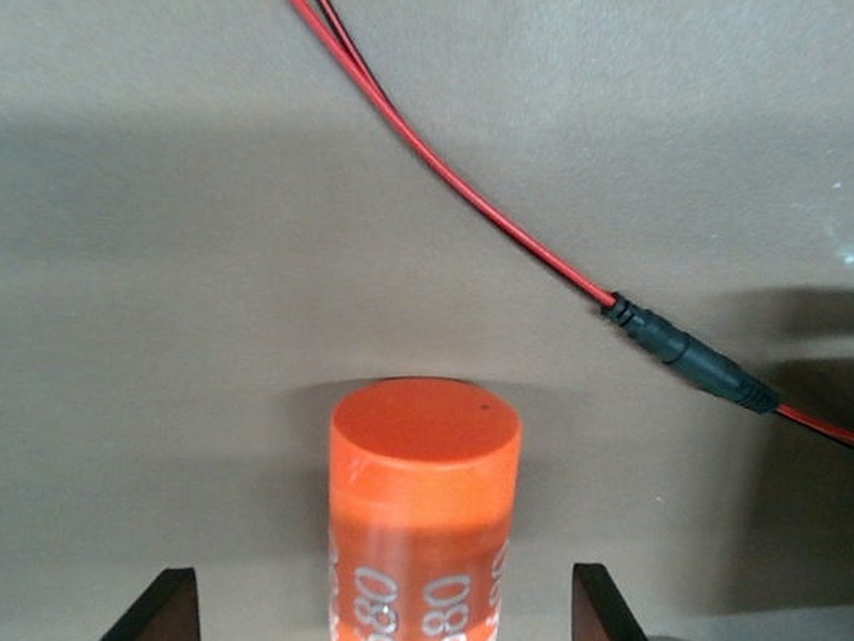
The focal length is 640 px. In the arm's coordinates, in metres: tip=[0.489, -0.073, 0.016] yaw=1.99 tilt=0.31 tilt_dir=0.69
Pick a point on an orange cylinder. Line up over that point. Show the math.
Orange cylinder: pixel (426, 548)
Going straight down, the gripper lands at: (389, 580)
Offset right in the picture ≈ 0.009 m
Offset up in the picture ≈ 0.022 m
Picture right, in the arm's axes = (cos(yaw), sin(yaw)) = (cos(1.99), sin(1.99)) = (-0.407, 0.913)
Picture up, in the arm's axes = (-sin(yaw), cos(yaw)) = (-0.913, -0.407)
Move = offset right · picture right + offset up · picture up = 0.009 · (-0.407, 0.913) + 0.022 · (-0.913, -0.407) = (-0.024, -0.001) m
Target = tip + move = (0.489, -0.073) + (-0.024, -0.001) = (0.465, -0.074) m
Length of the move = √((-0.024)² + (-0.001)²) = 0.024 m
Lined up to begin with (within 0.02 m)? 0.024 ≥ 0.02, so no
